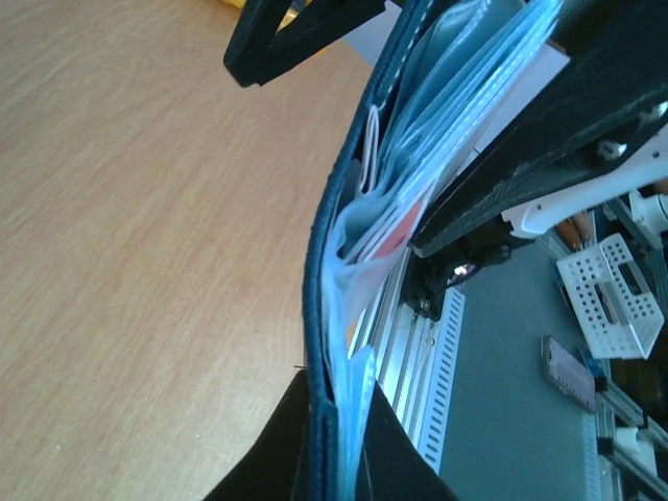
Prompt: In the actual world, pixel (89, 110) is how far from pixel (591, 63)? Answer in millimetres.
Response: 401

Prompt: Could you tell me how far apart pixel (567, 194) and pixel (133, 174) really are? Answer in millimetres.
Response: 425

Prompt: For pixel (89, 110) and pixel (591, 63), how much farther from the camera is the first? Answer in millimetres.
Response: 278

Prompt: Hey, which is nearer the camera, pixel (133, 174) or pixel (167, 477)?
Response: pixel (167, 477)

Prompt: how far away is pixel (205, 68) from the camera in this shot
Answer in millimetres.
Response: 464

